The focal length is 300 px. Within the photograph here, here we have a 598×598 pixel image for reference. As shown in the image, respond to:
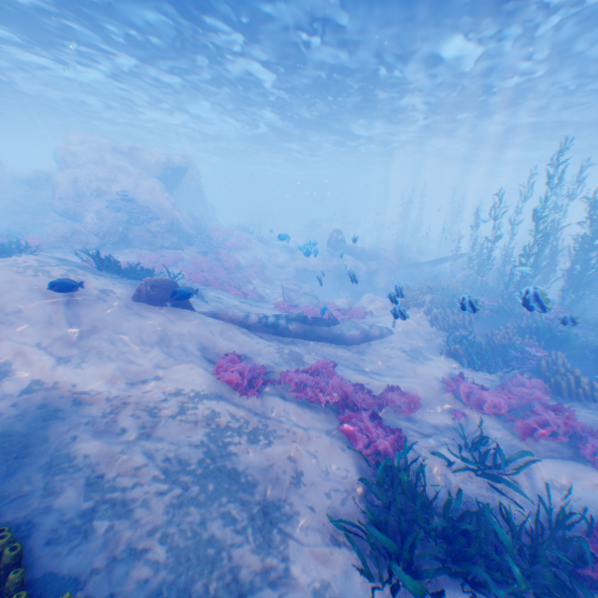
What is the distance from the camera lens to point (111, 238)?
59.2 feet

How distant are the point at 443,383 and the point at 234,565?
8.09m

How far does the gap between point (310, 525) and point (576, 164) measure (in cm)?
5346

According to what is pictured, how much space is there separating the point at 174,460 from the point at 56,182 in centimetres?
2453

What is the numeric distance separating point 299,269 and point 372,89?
45.7ft

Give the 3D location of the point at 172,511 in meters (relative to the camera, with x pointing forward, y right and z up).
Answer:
(4.76, -2.01, -3.38)

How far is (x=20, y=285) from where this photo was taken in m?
7.97

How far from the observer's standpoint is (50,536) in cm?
411

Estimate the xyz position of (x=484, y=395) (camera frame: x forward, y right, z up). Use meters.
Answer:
(8.55, 5.31, -2.77)

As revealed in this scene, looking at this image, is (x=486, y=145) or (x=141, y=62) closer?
(x=141, y=62)

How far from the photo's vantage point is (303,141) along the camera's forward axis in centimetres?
3634

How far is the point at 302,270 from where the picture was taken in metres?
26.6

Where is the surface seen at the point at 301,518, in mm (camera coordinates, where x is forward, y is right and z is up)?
(5172, 40, -3790)

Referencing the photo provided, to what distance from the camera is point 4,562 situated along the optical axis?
3420 millimetres

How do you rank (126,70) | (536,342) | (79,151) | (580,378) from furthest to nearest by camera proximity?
(79,151) → (126,70) → (536,342) → (580,378)

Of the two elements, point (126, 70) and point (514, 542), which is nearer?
point (514, 542)

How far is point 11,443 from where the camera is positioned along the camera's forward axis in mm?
5145

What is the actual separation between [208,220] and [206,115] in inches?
489

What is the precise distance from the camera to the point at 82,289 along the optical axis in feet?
29.0

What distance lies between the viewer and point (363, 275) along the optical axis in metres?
25.6

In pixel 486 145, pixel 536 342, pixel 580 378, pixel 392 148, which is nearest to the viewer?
pixel 580 378

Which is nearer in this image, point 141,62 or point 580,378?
point 580,378

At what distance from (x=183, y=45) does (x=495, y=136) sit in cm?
2780
